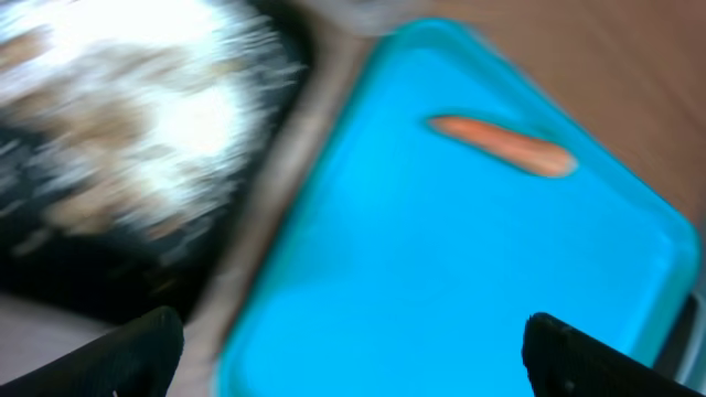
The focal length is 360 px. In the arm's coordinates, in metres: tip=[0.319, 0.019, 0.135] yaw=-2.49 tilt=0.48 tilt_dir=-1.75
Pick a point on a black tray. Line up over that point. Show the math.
Black tray: pixel (108, 280)
Spot straight below the gripper: (272, 221)
Offset right in the picture ≈ -0.092 m
Offset up in the picture ≈ -0.028 m
Picture right, in the arm's axes = (cos(yaw), sin(yaw)) = (cos(-2.49), sin(-2.49)) = (-0.795, -0.606)
Picture up, in the arm's axes = (-sin(yaw), cos(yaw)) = (0.606, -0.795)
Move = offset right × picture right + offset up × picture up = -0.092 × (-0.795, -0.606) + (-0.028) × (0.606, -0.795) = (0.056, 0.078) m
Target = tip + move = (0.319, 0.019) + (0.056, 0.078) = (0.375, 0.097) m
Length of the move = √(0.056² + 0.078²) = 0.096 m
Lined up already (within 0.02 m)? 0.096 ≥ 0.02, so no
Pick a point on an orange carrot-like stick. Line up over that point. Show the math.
Orange carrot-like stick: pixel (527, 152)
Spot straight below the gripper: (272, 221)
Offset right in the picture ≈ 0.179 m
Offset up in the picture ≈ 0.046 m
Picture right, in the arm's axes = (cos(yaw), sin(yaw)) = (cos(-2.49), sin(-2.49)) = (-0.795, -0.606)
Picture up, in the arm's axes = (-sin(yaw), cos(yaw)) = (0.606, -0.795)
Move = offset right × picture right + offset up × picture up = 0.179 × (-0.795, -0.606) + 0.046 × (0.606, -0.795) = (-0.114, -0.145) m
Target = tip + move = (0.319, 0.019) + (-0.114, -0.145) = (0.205, -0.126) m
Length of the move = √((-0.114)² + (-0.145)²) = 0.184 m
Lined up already (within 0.02 m)? 0.184 ≥ 0.02, so no
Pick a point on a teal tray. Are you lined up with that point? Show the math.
Teal tray: pixel (437, 244)
Spot straight below the gripper: (272, 221)
Offset right in the picture ≈ 0.122 m
Offset up in the picture ≈ -0.024 m
Picture right, in the arm's axes = (cos(yaw), sin(yaw)) = (cos(-2.49), sin(-2.49)) = (-0.795, -0.606)
Picture up, in the arm's axes = (-sin(yaw), cos(yaw)) = (0.606, -0.795)
Move = offset right × picture right + offset up × picture up = 0.122 × (-0.795, -0.606) + (-0.024) × (0.606, -0.795) = (-0.112, -0.055) m
Target = tip + move = (0.319, 0.019) + (-0.112, -0.055) = (0.207, -0.036) m
Length of the move = √((-0.112)² + (-0.055)²) = 0.125 m
Lined up (within 0.02 m)? 0.125 ≥ 0.02, so no
